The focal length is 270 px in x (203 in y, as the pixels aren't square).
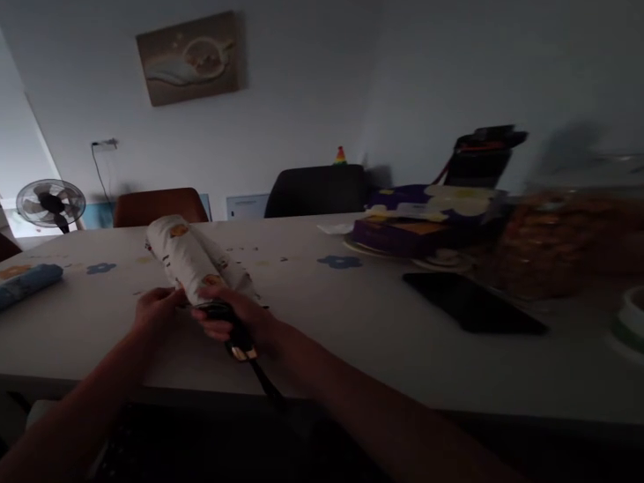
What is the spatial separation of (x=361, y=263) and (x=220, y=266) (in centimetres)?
34.7

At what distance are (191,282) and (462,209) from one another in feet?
1.677

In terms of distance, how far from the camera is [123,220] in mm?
995

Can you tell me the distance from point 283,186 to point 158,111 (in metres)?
0.993

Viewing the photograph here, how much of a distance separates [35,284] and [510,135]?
1.039 m

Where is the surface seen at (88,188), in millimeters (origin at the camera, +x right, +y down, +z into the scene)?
(-1575, -571, 1565)

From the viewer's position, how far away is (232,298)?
1.011 feet

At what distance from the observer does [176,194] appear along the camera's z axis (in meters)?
1.095

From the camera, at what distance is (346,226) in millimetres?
865

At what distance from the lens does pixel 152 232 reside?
35.7 centimetres

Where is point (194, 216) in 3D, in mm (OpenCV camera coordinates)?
(-499, -159, 1116)

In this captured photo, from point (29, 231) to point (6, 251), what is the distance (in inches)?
148.89

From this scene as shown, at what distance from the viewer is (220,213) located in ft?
6.205

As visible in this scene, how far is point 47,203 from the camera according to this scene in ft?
4.122

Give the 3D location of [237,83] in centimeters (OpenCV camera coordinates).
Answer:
(-43.6, -116.0, 158.2)

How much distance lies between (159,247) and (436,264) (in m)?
0.506

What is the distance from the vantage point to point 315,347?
1.013 feet

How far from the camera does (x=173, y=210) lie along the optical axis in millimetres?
1075
